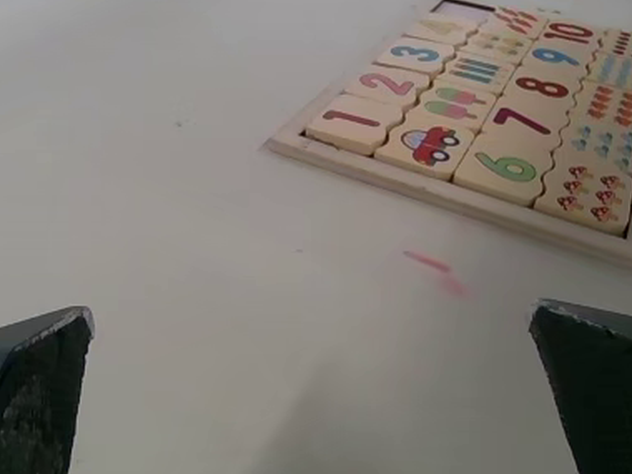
Please report the distance between the lens and the spot at (x=25, y=365). (in centimetres) Leave out the unit.

7.3

From the viewpoint of this shot, is the spot at (x=391, y=323) under 30 centimeters away? (Y/N)

Y.

Distance of the spot at (x=498, y=15) from the lens? (in centimetres) Leave out the unit.

36.5

